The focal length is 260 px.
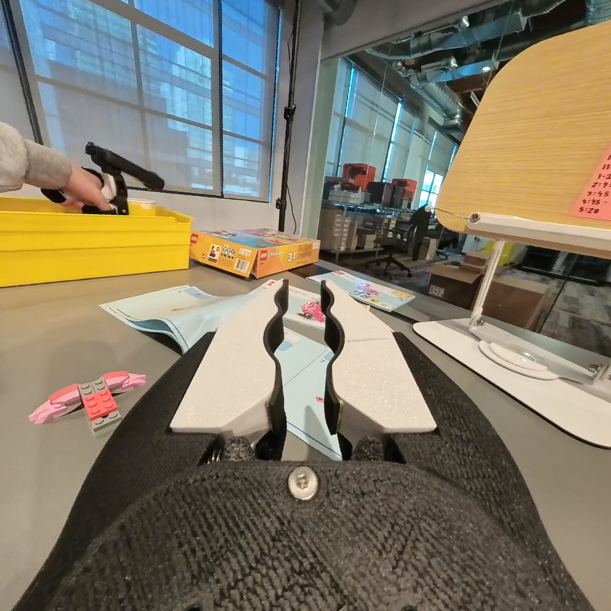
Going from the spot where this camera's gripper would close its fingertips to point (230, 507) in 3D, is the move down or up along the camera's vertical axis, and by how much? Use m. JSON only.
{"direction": "down", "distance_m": 0.050}

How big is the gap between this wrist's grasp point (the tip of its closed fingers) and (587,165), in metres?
0.34

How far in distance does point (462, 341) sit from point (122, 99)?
10.706 ft

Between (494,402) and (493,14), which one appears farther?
(493,14)

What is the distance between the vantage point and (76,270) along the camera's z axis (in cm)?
40.2

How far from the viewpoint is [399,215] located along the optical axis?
4.65 meters

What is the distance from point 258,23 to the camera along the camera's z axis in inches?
110.42

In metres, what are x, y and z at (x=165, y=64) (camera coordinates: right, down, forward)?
(-1.308, -2.263, 2.403)

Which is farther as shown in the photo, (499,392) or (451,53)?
(451,53)

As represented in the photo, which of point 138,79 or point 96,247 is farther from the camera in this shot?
point 138,79

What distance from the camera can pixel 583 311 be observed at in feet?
10.20

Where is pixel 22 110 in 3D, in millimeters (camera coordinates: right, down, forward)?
(-2105, -1448, 1904)

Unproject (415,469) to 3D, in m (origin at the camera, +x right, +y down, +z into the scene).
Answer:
(0.024, 0.036, 0.056)

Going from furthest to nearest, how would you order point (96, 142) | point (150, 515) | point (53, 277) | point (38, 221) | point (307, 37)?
point (307, 37), point (96, 142), point (53, 277), point (38, 221), point (150, 515)

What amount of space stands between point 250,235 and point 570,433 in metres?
0.60

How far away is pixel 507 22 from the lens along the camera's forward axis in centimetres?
250.6

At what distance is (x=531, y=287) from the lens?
7.535 ft

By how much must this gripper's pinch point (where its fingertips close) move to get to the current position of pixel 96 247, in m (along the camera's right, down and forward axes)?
(-0.330, -0.078, 0.252)

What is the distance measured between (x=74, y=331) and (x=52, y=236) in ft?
0.61

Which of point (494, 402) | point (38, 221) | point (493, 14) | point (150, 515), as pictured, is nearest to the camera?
point (150, 515)

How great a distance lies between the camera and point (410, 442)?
61mm

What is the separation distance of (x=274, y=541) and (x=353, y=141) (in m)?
5.25

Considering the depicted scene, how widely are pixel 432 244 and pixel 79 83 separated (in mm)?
4723

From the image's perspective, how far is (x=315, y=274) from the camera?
1.983 feet

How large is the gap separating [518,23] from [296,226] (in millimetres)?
2971

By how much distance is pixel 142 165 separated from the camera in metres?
2.54

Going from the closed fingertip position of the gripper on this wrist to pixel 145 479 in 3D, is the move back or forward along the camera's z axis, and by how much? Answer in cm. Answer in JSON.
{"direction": "back", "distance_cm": 9.9}
